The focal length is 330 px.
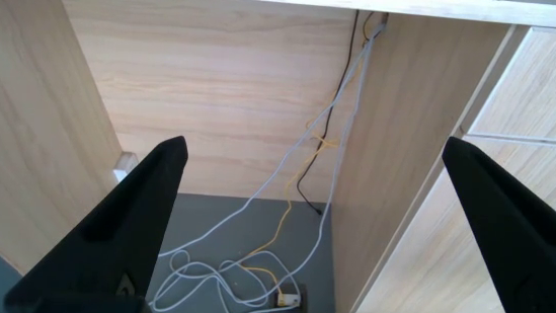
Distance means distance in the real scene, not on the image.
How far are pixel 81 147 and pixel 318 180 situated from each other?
71.6 centimetres

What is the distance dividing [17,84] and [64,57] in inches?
6.18

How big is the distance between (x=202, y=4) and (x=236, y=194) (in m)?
0.695

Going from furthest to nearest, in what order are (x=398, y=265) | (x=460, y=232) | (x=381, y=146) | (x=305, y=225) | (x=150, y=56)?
(x=305, y=225) → (x=150, y=56) → (x=381, y=146) → (x=398, y=265) → (x=460, y=232)

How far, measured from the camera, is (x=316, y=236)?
1.177 meters

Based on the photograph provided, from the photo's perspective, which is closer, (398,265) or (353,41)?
(398,265)

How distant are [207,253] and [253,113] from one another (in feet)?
1.622

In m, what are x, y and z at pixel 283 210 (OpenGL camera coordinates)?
(0.023, -0.198, -1.242)

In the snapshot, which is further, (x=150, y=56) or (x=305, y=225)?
(x=305, y=225)

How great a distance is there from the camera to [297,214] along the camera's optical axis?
1233mm

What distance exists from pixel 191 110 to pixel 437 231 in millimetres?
749

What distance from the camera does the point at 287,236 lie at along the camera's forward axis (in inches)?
46.32

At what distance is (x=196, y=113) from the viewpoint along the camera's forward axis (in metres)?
1.023

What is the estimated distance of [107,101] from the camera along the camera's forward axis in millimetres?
1018

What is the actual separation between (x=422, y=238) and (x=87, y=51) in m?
0.907

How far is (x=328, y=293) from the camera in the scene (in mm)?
1065

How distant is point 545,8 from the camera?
267 millimetres

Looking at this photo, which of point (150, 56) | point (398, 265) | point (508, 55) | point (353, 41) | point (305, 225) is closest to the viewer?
point (508, 55)

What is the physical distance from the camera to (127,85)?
0.972m

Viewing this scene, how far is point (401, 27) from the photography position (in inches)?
24.34

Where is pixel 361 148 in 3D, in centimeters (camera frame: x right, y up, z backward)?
(21.3, 1.9, -85.2)

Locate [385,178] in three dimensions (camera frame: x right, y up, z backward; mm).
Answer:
(209, -44, -645)
